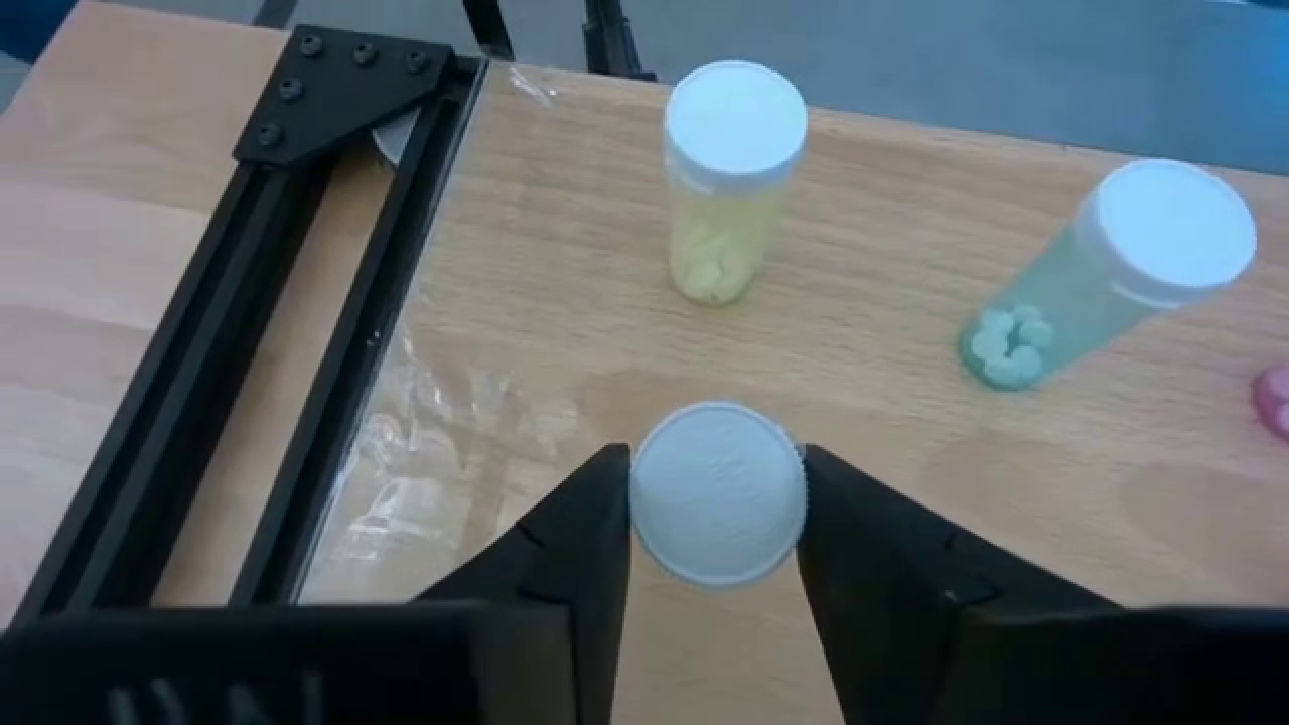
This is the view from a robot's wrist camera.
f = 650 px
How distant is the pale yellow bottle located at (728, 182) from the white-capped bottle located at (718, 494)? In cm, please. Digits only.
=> 6.0
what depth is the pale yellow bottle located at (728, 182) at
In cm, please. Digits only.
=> 12.2
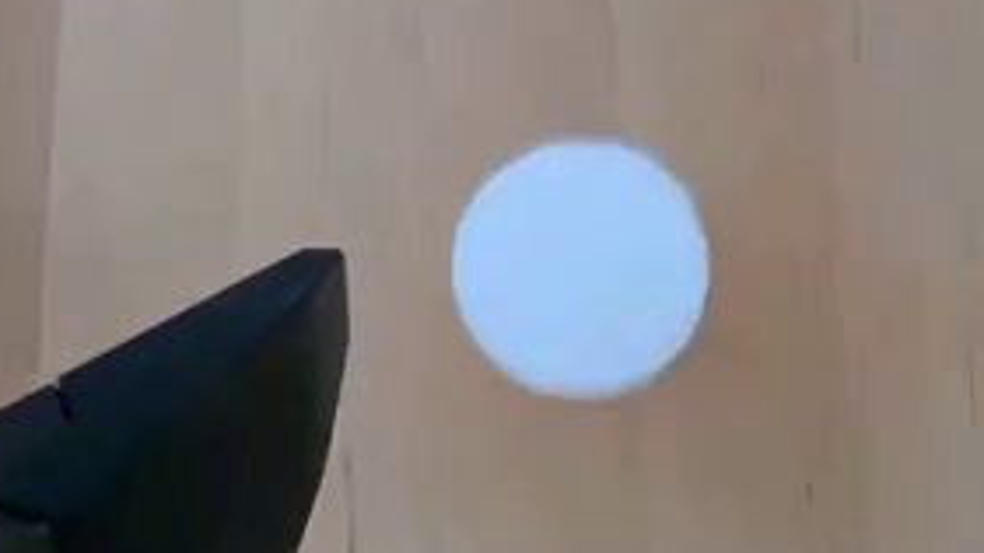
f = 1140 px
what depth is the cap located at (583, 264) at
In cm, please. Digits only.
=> 19.7
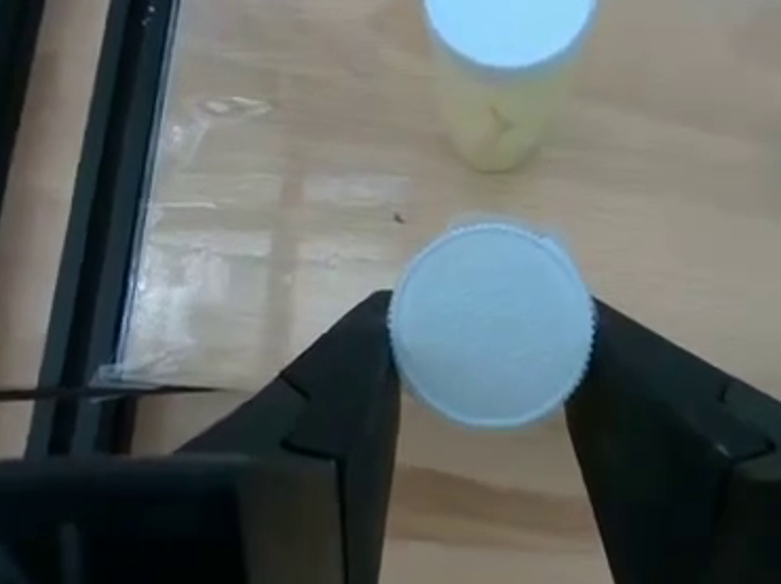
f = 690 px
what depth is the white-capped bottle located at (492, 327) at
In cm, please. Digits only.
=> 8.9
